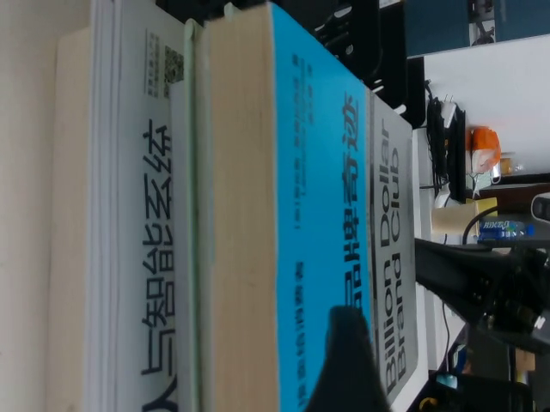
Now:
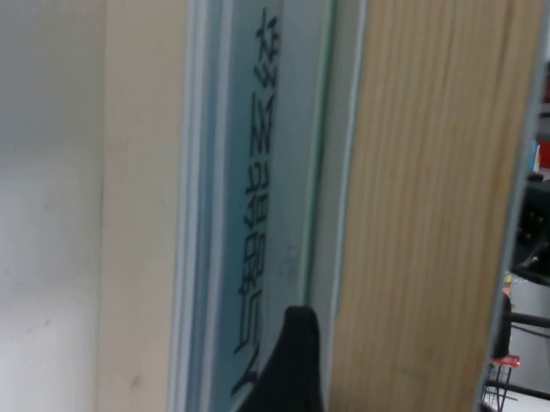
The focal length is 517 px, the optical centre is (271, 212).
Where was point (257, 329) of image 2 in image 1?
[172, 363]
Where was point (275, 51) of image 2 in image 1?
[167, 148]
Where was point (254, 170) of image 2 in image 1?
[153, 229]
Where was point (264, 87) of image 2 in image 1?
[158, 171]
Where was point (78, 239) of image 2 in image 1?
[26, 292]
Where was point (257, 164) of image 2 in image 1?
[155, 225]
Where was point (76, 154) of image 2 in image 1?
[25, 230]
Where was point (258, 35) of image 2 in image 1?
[146, 136]
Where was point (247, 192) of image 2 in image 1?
[145, 244]
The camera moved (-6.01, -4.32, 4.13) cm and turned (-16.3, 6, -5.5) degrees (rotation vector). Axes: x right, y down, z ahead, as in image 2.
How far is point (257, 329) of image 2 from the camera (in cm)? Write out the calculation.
Match in image 1: (172, 363)
Lens distortion: small
Corrected for the turn = (172, 363) rotated by (16.3, -6, 5.5) degrees = (112, 201)
Disparity in x = 112 - 257 = -145 px
Pixels from centre = 112 - 271 = -159 px
Depth = (focal length × move right - pixels from centre × move ahead) / disparity = (517 × (-6.01) - (-159) × 4.13) / (-145) = (-3107.17 - (-656.67)) / (-145) = -2450.5 / (-145) = 16.9 cm
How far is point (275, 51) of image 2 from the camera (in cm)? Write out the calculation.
Match in image 1: (167, 148)
Lens distortion: small
Corrected for the turn = (167, 148) rotated by (16.3, -6, 5.5) degrees = (112, -29)
Disparity in x = 112 - 275 = -163 px
Pixels from centre = 112 - 271 = -159 px
Depth = (focal length × move right - pixels from centre × move ahead) / disparity = (517 × (-6.01) - (-159) × 4.13) / (-163) = (-3107.17 - (-656.67)) / (-163) = -2450.5 / (-163) = 15.0 cm
